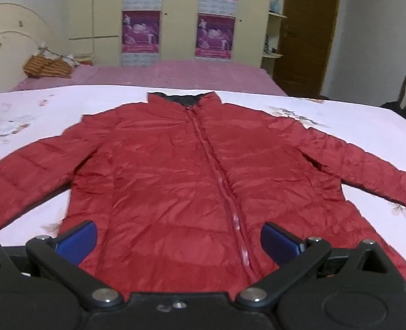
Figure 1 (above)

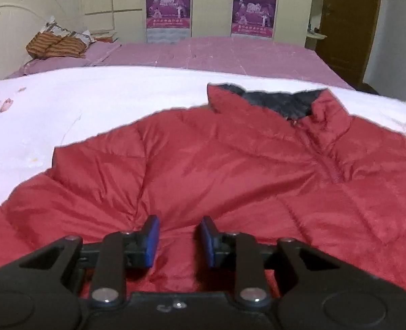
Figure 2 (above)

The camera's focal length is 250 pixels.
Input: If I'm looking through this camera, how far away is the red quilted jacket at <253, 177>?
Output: 0.19 m.
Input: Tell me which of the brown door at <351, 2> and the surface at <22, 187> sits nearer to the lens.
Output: The surface at <22, 187>.
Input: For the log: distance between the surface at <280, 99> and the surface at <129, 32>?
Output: 2.11 m.
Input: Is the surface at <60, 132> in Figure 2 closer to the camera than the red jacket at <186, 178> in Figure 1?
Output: Yes.
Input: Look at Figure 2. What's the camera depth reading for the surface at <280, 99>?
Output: 0.31 m.
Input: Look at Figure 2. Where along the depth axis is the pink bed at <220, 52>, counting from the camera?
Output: 1.36 m.
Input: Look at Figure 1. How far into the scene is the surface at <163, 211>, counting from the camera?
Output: 0.30 m.
